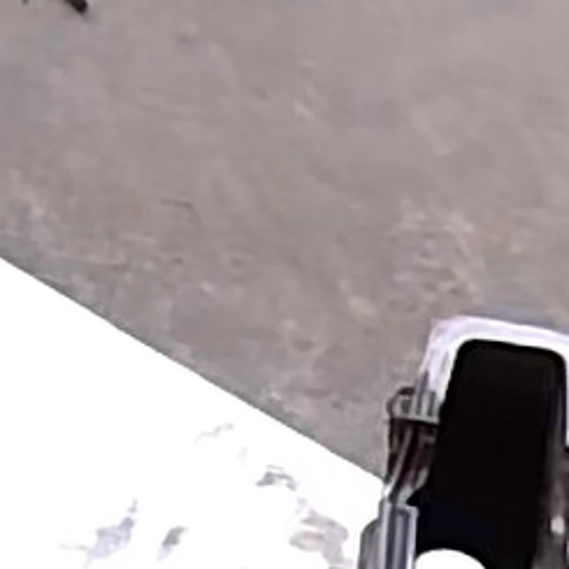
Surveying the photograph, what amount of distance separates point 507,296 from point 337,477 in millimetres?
114

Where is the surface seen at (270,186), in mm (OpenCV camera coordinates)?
(-5, -35, 539)

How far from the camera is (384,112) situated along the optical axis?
57.2cm

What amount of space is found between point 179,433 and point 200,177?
0.125 m

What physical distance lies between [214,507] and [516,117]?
222mm

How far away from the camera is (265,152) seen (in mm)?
551

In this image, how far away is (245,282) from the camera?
508 millimetres

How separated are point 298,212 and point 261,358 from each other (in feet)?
0.216

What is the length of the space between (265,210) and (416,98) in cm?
8.6

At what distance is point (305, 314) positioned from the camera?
0.503m

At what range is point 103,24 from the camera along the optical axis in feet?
1.917

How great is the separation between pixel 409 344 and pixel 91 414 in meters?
0.116

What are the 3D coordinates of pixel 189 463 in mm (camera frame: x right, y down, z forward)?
(-27, 51, 436)

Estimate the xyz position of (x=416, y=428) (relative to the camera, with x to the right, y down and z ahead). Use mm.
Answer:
(28, 31, 336)

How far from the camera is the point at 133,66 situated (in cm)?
57.3

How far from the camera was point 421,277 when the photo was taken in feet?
1.708

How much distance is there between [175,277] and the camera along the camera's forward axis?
0.506m

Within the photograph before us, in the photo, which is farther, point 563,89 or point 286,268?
point 563,89

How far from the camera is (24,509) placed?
0.417 meters
